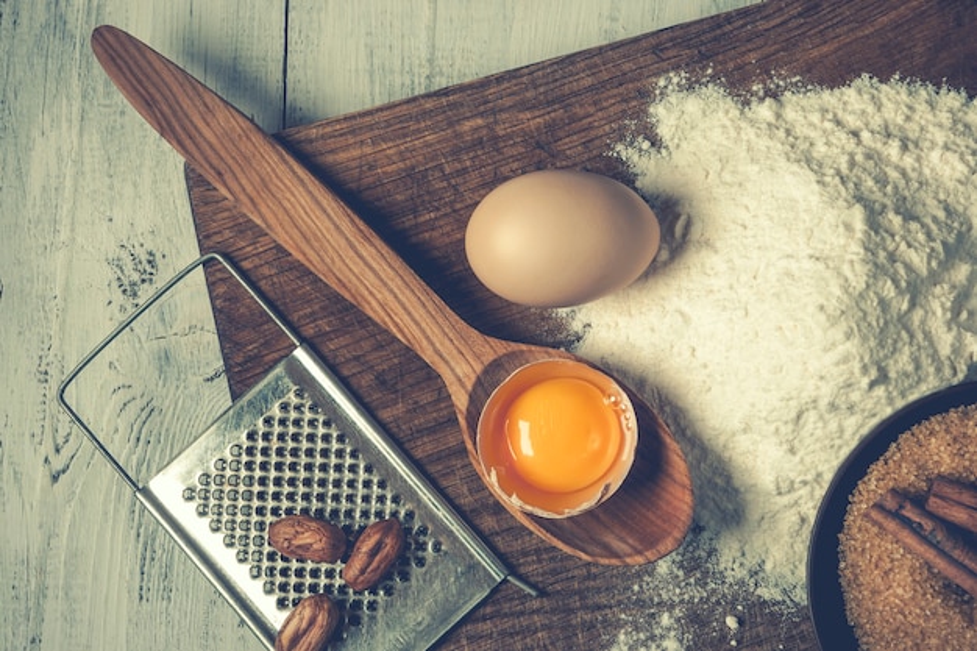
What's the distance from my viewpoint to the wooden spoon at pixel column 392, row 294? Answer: 40.0cm
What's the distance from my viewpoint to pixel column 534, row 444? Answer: 38.3cm
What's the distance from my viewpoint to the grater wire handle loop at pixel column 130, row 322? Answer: 41.8cm
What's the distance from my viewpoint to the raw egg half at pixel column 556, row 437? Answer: 38.0cm
